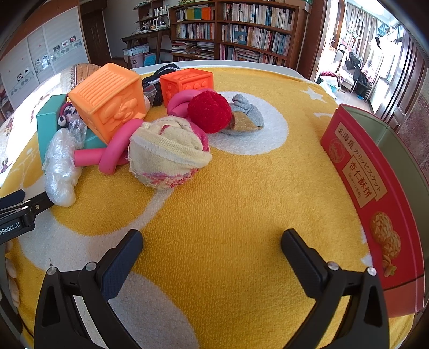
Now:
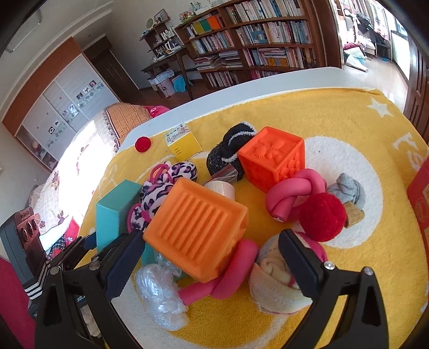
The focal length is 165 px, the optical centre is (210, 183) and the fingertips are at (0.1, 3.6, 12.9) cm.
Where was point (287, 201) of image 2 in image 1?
[184, 105]
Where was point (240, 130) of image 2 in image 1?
[169, 66]
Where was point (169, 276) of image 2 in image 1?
[72, 141]
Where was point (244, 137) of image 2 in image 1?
[170, 70]
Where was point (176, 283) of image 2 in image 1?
[75, 149]
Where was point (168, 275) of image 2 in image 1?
[73, 140]
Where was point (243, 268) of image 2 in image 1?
[128, 130]
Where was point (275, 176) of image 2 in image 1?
[179, 88]
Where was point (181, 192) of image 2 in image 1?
[104, 70]
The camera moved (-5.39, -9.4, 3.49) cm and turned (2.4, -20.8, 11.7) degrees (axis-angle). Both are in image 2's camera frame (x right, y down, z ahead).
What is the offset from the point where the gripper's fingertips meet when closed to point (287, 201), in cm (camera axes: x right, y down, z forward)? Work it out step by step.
Same point in image 1: (184, 105)
Lens distortion: too large to triangulate
Depth ≈ 13.8 cm
Right of the camera ≈ 7.0 cm
Down from the camera ≈ 1.6 cm
From the fingertips = (right, down, depth) − fingertips = (7.0, 1.6, 13.8) − (0.1, 3.6, 12.9) = (6.9, -2.0, 0.9) cm
Would closing now pinch that exact spot? no
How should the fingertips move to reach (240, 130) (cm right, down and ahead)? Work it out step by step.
Same point in image 1: (169, 66)
Lens distortion: too large to triangulate
Depth ≈ 18.2 cm
Right of the camera ≈ 3.4 cm
Down from the camera ≈ -6.1 cm
From the fingertips = (right, down, depth) − fingertips = (3.4, -6.1, 18.2) − (0.1, 3.6, 12.9) = (3.3, -9.7, 5.3) cm
Would closing now pinch that exact spot? no
